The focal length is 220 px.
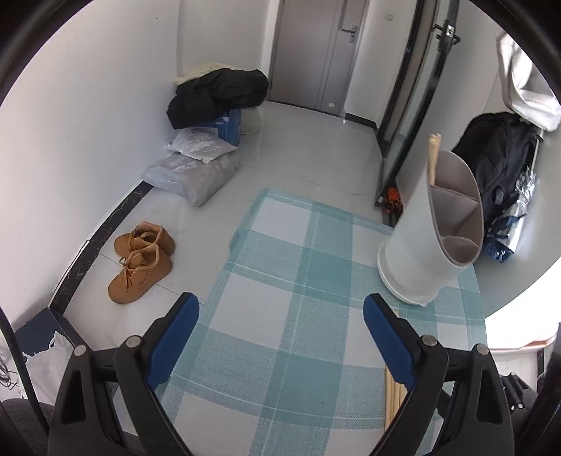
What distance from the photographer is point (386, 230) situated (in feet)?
1.110

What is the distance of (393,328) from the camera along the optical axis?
77 mm

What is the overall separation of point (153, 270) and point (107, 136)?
55.5 cm

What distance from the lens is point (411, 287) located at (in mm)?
228

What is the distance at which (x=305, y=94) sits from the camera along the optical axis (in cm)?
195.0

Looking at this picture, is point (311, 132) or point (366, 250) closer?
point (366, 250)

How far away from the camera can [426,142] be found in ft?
2.624

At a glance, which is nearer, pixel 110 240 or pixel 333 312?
pixel 333 312

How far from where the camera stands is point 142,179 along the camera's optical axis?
33.33 inches

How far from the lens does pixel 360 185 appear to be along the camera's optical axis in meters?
1.175

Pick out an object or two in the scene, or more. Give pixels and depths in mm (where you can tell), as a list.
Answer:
- dark jacket [217,94]: 766 mm
- holder [431,239]: 179 mm
- loose chopsticks [394,386]

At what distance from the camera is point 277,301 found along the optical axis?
0.768 feet

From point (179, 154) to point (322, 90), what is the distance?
1.749 metres

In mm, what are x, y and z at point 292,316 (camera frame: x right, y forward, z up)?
(13, 225, -85)

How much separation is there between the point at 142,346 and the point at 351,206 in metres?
1.075

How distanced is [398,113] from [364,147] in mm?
485

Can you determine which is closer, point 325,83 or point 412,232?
point 412,232

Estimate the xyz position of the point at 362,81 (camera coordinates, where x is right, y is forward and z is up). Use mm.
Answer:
(831, 1638, 1599)
